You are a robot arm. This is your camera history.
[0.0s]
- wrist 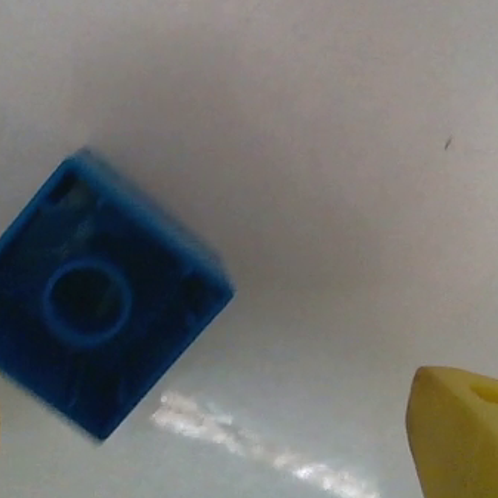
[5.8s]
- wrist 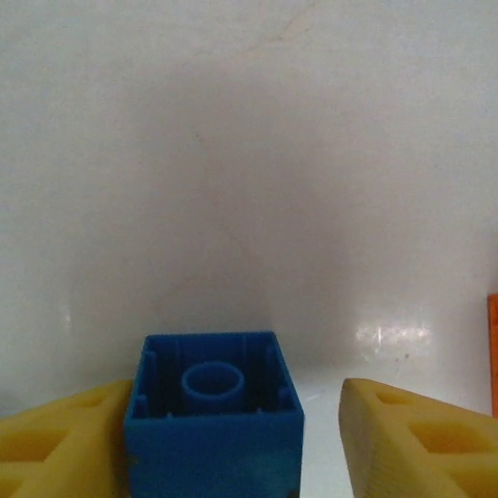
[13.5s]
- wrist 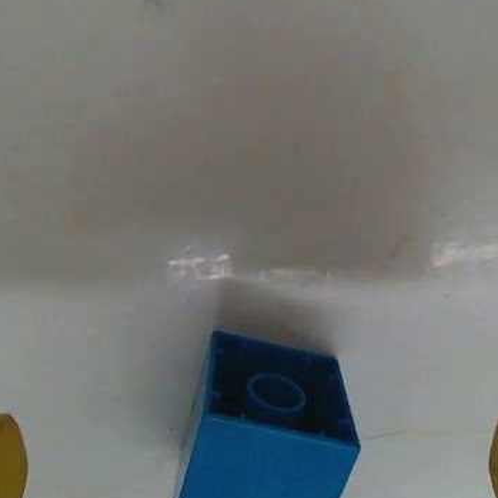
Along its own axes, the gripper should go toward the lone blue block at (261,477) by 0.1 centimetres right and 1.9 centimetres down.
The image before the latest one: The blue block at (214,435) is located 2.5 centimetres from the end effector's fingertips.
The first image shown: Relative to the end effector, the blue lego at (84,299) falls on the left.
